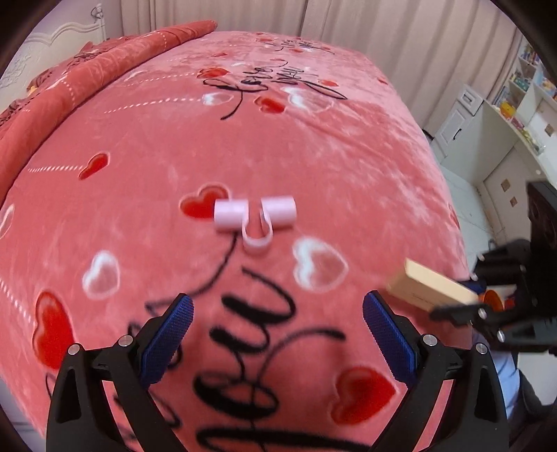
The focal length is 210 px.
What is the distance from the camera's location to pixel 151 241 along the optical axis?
0.565 feet

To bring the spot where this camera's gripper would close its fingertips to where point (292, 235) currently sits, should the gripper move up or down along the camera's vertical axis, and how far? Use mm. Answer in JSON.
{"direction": "up", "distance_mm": 38}

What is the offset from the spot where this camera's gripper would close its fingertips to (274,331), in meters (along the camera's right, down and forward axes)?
(-0.001, 0.034, 0.020)

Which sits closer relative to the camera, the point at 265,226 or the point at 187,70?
the point at 265,226

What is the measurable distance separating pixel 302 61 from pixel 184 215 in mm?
653

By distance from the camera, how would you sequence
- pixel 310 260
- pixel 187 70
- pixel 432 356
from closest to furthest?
pixel 432 356 → pixel 310 260 → pixel 187 70

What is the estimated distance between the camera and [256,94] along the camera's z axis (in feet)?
1.062

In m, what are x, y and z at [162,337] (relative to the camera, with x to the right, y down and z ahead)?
(-0.049, 0.042, 0.076)

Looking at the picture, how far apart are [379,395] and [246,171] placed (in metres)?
0.252

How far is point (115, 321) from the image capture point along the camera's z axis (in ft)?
0.435

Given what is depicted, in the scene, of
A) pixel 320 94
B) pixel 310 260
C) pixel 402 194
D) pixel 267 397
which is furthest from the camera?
pixel 320 94

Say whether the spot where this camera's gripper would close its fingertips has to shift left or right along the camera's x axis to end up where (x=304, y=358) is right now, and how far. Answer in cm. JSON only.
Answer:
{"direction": "right", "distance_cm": 2.1}

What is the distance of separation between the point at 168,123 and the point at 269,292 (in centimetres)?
29.2

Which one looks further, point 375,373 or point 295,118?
point 295,118

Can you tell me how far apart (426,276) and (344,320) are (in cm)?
7.4

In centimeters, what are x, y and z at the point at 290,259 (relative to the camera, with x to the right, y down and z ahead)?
(1.2, 1.7, 17.8)

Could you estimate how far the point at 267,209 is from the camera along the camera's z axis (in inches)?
7.05

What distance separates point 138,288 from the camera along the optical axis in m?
0.150

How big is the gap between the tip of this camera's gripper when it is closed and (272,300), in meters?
0.033

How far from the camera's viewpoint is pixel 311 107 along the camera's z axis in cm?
31.5

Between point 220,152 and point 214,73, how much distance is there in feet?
1.114

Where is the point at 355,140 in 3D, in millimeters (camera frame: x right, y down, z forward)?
(117, -146, 276)

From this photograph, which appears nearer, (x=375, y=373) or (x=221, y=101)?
(x=375, y=373)

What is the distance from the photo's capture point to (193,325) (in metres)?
0.145

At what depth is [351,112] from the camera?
33.1 cm

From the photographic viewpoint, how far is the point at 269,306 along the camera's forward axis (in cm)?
15.9

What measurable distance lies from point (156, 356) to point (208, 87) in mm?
451
